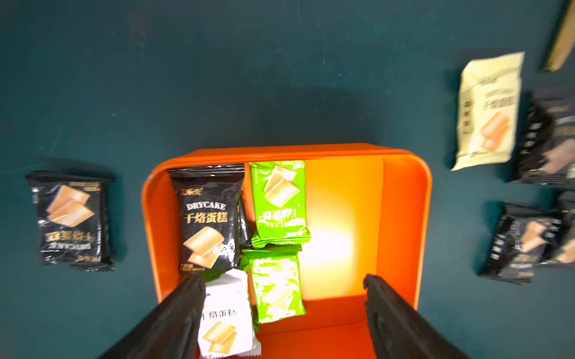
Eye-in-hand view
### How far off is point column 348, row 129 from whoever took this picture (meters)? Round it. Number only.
0.18

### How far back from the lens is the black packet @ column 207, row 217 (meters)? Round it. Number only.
0.15

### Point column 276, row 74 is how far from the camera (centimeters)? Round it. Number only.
16

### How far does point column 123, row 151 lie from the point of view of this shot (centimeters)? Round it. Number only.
16

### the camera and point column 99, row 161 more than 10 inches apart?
No.

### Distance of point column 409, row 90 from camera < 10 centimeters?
No.

